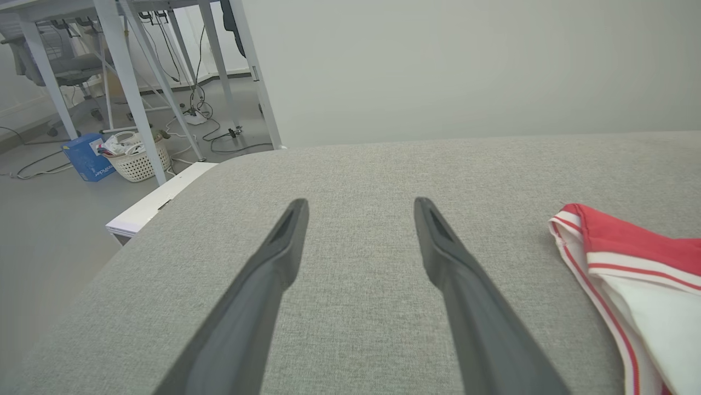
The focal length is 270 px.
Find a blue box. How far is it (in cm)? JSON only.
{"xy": [91, 163], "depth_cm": 127.1}
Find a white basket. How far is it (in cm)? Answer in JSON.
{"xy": [132, 165], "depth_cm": 118.1}
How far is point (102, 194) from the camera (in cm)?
121.6
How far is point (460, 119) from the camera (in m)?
0.620
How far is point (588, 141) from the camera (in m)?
0.369
